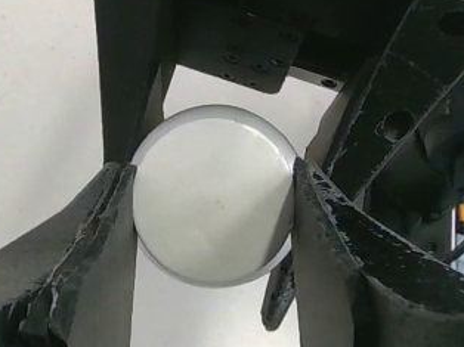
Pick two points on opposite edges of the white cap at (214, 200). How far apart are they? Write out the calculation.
True span ~ 4.3 cm
Endpoints: (214, 105), (214, 287)
Span in pixels = 287 - 105 = 182 px
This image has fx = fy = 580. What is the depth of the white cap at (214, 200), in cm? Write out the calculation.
Depth = focal length * true span / span in pixels = 580 * 4.3 / 182 = 13.7 cm
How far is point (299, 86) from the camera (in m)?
0.497
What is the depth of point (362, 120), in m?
0.150
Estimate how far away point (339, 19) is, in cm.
15.8
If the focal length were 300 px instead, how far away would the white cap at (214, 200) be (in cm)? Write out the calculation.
Depth = focal length * true span / span in pixels = 300 * 4.3 / 182 = 7.1 cm
